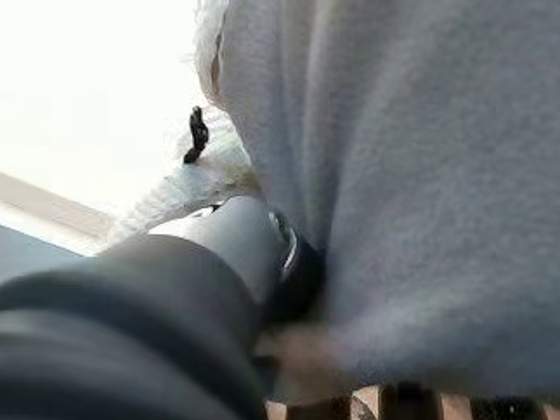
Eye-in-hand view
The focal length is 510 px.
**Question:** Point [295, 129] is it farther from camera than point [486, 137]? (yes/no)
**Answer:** Yes

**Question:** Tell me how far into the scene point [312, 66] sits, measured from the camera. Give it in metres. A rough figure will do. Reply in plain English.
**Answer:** Estimated at 0.09 m.

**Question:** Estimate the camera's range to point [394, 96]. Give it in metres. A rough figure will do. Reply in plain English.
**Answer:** 0.07 m from the camera.

